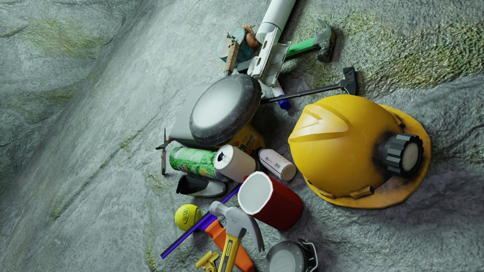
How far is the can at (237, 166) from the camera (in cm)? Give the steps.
Opposite edges: (221, 146), (260, 170)
Actual span across the line of sight ≈ 10.0 cm
Apparent span = √((260 - 221)² + (170 - 146)²) = 46 px
Focal length ≈ 350 px
Depth = focal length · actual span / apparent span = 350 · 10.0 / 46 = 76.1 cm
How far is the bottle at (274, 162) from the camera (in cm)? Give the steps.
Opposite edges: (258, 151), (294, 176)
Actual span across the line of sight ≈ 9.6 cm
Apparent span = √((294 - 258)² + (176 - 151)²) = 44 px
Depth = focal length · actual span / apparent span = 350 · 9.6 / 44 = 76.4 cm
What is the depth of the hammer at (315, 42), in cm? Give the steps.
Opposite edges: (240, 73), (328, 24)
Actual span across the line of sight ≈ 27.0 cm
Apparent span = √((328 - 240)² + (73 - 24)²) = 101 px
Depth = focal length · actual span / apparent span = 350 · 27.0 / 101 = 93.6 cm
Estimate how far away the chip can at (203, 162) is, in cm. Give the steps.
Opposite edges: (170, 164), (229, 178)
Actual span across the line of sight ≈ 16.0 cm
Apparent span = √((229 - 170)² + (178 - 164)²) = 61 px
Depth = focal length · actual span / apparent span = 350 · 16.0 / 61 = 91.8 cm
